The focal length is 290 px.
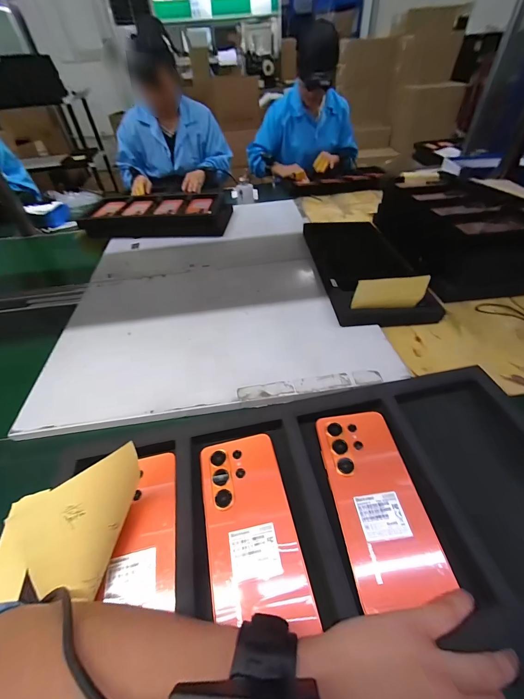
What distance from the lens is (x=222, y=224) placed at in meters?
1.022

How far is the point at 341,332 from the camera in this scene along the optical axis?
682mm

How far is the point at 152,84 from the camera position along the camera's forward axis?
47.67 inches

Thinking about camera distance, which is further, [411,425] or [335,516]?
[411,425]

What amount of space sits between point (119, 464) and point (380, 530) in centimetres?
23.3

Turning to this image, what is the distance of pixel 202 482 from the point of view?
0.949 ft

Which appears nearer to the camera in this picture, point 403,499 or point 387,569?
point 387,569

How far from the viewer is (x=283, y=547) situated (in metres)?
0.247

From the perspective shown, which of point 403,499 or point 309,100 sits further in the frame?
point 309,100

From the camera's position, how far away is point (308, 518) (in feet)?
0.835

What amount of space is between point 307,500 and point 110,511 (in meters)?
0.169

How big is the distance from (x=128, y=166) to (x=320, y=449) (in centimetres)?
167.3

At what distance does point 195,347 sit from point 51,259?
35.68 inches

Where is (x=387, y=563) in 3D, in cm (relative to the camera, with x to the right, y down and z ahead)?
(10.2, 17.4, 23.6)

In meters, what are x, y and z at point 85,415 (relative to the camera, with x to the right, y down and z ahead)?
(-0.366, 0.137, 0.603)

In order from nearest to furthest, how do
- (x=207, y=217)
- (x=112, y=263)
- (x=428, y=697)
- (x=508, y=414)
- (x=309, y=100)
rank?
(x=428, y=697), (x=508, y=414), (x=112, y=263), (x=207, y=217), (x=309, y=100)

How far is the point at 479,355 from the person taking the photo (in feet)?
1.883

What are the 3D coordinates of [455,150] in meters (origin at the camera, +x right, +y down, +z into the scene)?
(1.356, -1.395, 2.029)

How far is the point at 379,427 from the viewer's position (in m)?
0.320

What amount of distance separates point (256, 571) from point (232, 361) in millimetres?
570

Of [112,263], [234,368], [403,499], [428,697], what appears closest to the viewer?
[428,697]

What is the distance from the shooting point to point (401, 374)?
56.1cm

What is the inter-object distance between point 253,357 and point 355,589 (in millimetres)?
586
